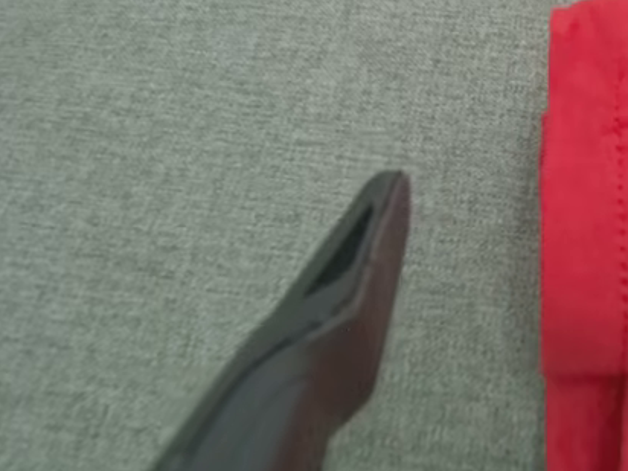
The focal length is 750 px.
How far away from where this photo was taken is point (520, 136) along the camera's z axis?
152 mm

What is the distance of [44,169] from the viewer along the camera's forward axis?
17.1cm

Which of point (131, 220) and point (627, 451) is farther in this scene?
point (131, 220)

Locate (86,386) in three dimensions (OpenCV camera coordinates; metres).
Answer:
(-0.037, 0.025, 0.148)

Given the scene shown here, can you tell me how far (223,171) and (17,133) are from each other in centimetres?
4.6

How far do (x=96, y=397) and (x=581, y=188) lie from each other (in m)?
0.09

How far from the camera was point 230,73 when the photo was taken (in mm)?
174

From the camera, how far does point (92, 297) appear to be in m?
0.15

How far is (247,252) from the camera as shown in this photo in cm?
15.2

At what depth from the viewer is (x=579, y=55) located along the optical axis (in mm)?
118

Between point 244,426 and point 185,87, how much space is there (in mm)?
114

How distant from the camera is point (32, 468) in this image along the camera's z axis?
0.14m

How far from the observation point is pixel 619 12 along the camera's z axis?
11.7 centimetres

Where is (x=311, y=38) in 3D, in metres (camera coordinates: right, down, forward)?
(-0.001, -0.045, 0.175)

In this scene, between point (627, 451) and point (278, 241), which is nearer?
point (627, 451)

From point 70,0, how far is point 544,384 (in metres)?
0.14

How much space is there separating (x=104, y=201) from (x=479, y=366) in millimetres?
81

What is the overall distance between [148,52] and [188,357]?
74 mm

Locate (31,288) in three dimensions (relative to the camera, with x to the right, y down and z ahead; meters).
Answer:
(-0.049, 0.009, 0.158)

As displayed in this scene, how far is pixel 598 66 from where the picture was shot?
0.377 ft
